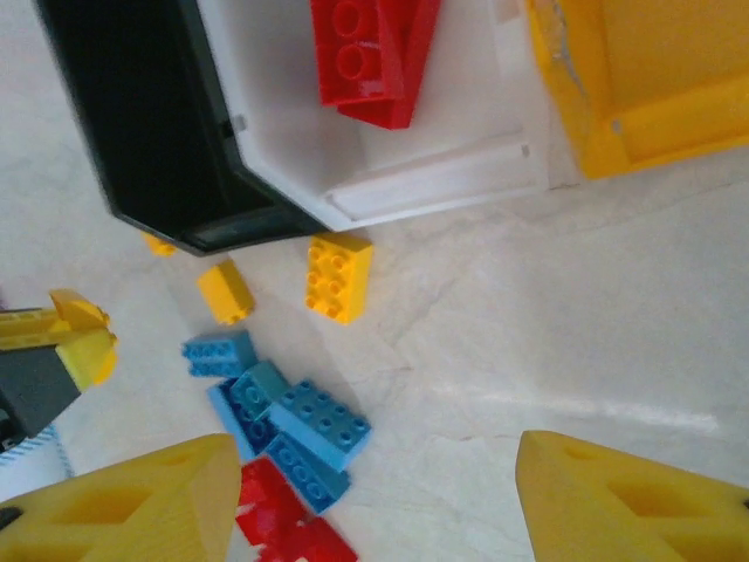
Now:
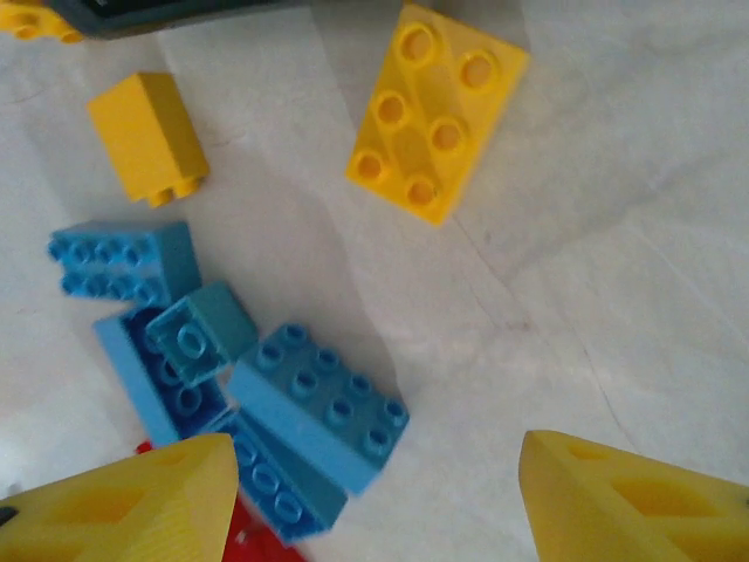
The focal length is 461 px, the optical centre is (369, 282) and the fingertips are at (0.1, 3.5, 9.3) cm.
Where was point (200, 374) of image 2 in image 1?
[260, 412]
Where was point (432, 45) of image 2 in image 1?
[322, 252]
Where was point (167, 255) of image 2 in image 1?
[239, 350]
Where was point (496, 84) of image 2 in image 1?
[348, 265]
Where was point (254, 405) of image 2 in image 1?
[284, 425]
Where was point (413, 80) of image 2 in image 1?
[319, 266]
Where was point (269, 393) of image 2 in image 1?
[291, 418]
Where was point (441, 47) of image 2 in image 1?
[326, 252]
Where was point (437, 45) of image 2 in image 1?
[324, 252]
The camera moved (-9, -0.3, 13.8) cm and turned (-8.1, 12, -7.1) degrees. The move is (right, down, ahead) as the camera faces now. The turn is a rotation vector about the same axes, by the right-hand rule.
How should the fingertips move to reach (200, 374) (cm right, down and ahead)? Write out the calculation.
In image 1: (260, 412)
Lens distortion: small
Corrected for the turn = (260, 412) rotated by (8.1, -12, 7.1) degrees = (144, 330)
Parallax in x = 144 - 200 = -56 px
Pixels from centre = 144 - 369 = -225 px
Depth = (focal length × move right - pixels from centre × move ahead) / parallax = (461 × (-9) - (-225) × 13.8) / (-56) = (-4149 - (-3105)) / (-56) = -1044 / (-56) = 18.6 cm
Right of the camera = (x - centre x) × depth / focal length = (200 - 369) × 18.6 / 461 = -6.8 cm
Down from the camera = (y - centre y) × depth / focal length = (374 - 282) × 18.6 / 461 = 3.7 cm
From the fingertips = (right, down, depth) - fingertips = (-6.8, 3.7, 18.6) - (0.1, 3.5, 9.3) = (-6.9, 0.2, 9.3) cm
Would the fingertips close on that exact spot? no
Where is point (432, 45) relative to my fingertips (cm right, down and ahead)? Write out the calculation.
In image 1: (322, 252)
Lens distortion: small
Corrected for the turn = (322, 252) rotated by (8.1, -12, 7.1) degrees = (227, 170)
Parallax in x = 227 - 432 = -205 px
Pixels from centre = 227 - 369 = -142 px
Depth = (focal length × move right - pixels from centre × move ahead) / parallax = (461 × (-9) - (-142) × 13.8) / (-205) = (-4149 - (-1959.6)) / (-205) = -2189.4 / (-205) = 10.7 cm
Right of the camera = (x - centre x) × depth / focal length = (432 - 369) × 10.7 / 461 = 1.5 cm
Down from the camera = (y - centre y) × depth / focal length = (45 - 282) × 10.7 / 461 = -5.5 cm
From the fingertips = (right, down, depth) - fingertips = (1.5, -5.5, 10.7) - (0.1, 3.5, 9.3) = (1.4, -9.0, 1.4) cm
Would the fingertips close on that exact spot? no
